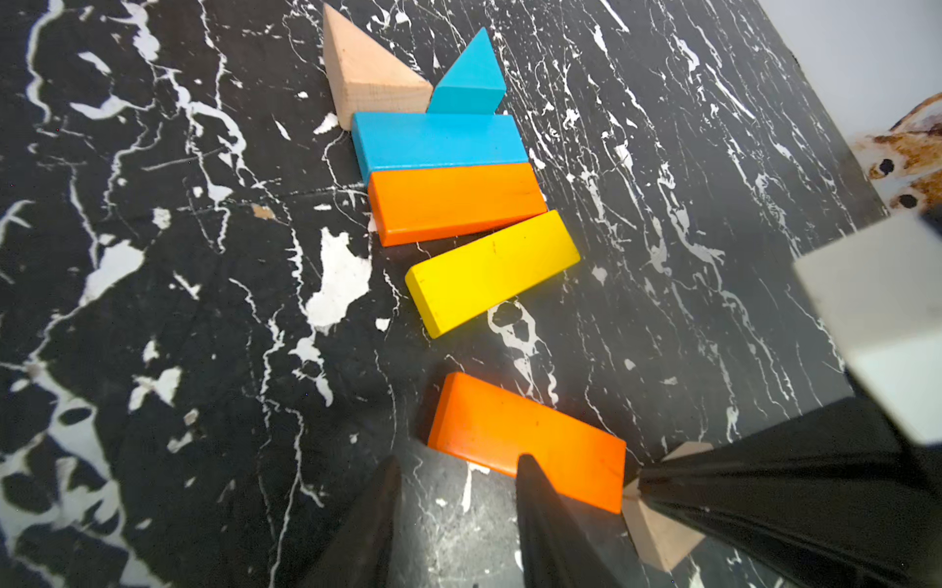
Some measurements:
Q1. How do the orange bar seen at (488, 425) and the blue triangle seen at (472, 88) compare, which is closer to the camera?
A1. The orange bar.

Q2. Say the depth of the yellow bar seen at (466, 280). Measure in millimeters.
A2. 147 millimeters.

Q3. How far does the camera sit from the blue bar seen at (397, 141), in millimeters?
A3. 154 millimeters.

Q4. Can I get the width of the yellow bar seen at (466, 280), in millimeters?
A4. 29 millimeters.

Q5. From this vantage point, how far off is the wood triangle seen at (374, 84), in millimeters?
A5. 142 millimeters.

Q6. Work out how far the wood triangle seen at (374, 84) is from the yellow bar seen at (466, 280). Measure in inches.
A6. 3.5 inches.

